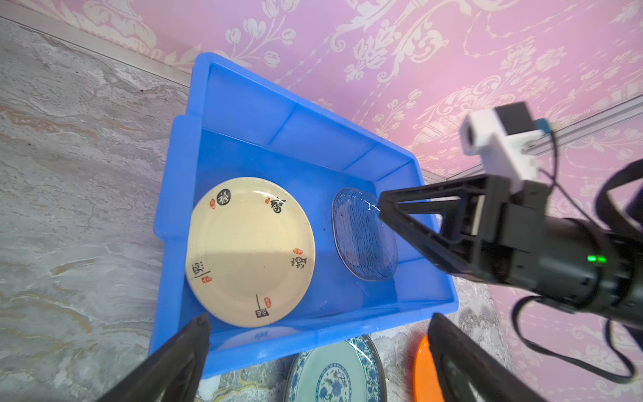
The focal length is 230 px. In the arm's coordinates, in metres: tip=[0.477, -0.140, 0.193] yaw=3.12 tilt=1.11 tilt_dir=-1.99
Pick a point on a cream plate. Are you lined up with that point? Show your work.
Cream plate: pixel (250, 250)
Spot straight below the gripper: (210, 328)
Offset right in the image ≈ 0.024 m
Offset up in the image ≈ 0.073 m
Image right, in the arm's axes = (cos(yaw), sin(yaw)) = (cos(3.12), sin(3.12)) = (-1.000, 0.022)
Image up, in the arm's axes = (-sin(yaw), cos(yaw)) = (-0.022, -1.000)
Move = offset right × image right + offset up × image up = 0.024 × (-1.000, 0.022) + 0.073 × (-0.022, -1.000) = (-0.026, -0.072) m
Target = tip + move = (0.477, -0.140) + (-0.026, -0.072) = (0.451, -0.212) m
Length of the move = √((-0.026)² + (-0.072)²) = 0.077 m
Lined up (within 0.02 m)? 0.077 ≥ 0.02, so no
